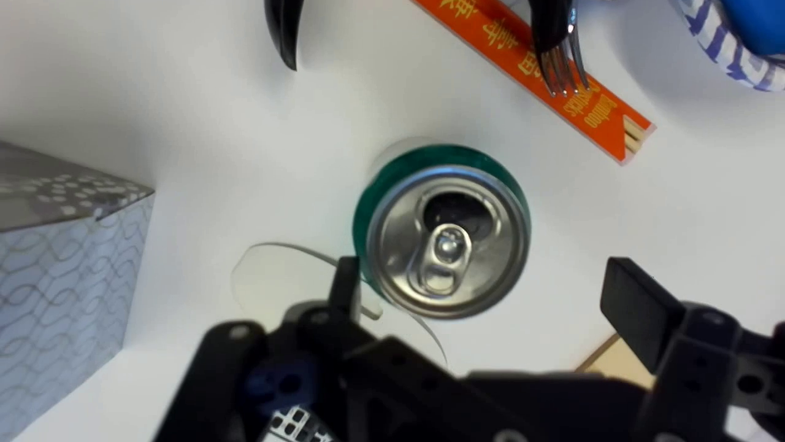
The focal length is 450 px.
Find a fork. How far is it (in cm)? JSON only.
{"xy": [554, 28], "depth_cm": 24.0}
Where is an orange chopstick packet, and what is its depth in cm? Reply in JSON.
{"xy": [481, 20], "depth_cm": 25.1}
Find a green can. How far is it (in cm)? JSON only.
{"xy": [443, 221], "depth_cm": 19.8}
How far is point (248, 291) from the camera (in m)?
0.286
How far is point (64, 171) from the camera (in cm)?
24.0
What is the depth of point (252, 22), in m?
0.250
